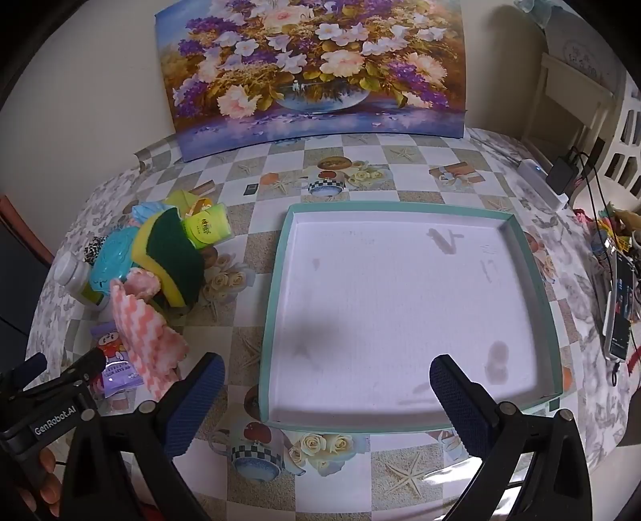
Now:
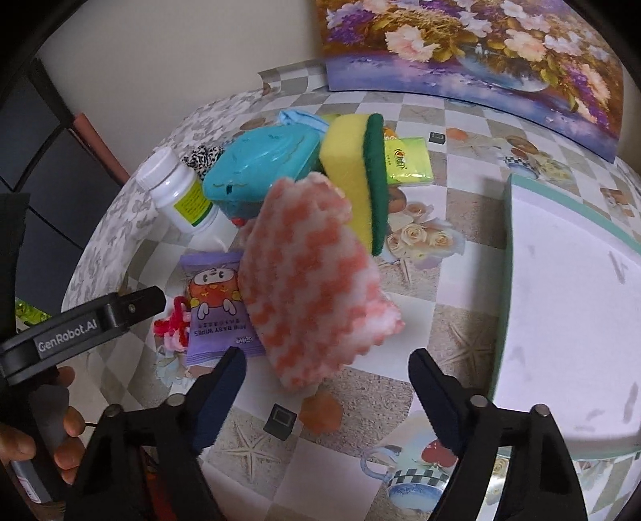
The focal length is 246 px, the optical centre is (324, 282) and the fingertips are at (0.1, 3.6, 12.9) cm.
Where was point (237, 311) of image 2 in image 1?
[124, 357]
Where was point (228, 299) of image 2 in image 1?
[118, 351]
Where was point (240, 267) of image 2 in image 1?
[117, 330]
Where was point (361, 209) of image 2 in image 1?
[165, 280]
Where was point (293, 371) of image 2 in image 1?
[154, 387]
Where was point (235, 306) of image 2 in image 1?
[122, 354]
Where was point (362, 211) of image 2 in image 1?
[166, 281]
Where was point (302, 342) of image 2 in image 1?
[152, 369]
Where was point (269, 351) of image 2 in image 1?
[143, 377]
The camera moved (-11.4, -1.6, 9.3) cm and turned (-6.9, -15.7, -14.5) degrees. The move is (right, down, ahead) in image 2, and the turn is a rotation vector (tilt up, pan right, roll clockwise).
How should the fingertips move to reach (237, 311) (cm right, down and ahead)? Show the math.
Same point in image 1: (124, 357)
Lens distortion: too large to triangulate
Depth ≈ 17.4 cm
Right of the camera ≈ -6.5 cm
Down from the camera ≈ 2.2 cm
From the fingertips = (right, down, depth) - fingertips = (-6.5, 2.2, 17.4) - (0.1, 3.6, 12.9) = (-6.6, -1.4, 4.5) cm
Is that point where the fingertips would close? no
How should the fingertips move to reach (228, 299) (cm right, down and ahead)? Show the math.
Same point in image 1: (118, 351)
Lens distortion: too large to triangulate
Depth ≈ 17.2 cm
Right of the camera ≈ -7.1 cm
Down from the camera ≈ 1.2 cm
From the fingertips = (right, down, depth) - fingertips = (-7.1, 1.2, 17.2) - (0.1, 3.6, 12.9) = (-7.2, -2.4, 4.3) cm
Is that point where the fingertips would close? no
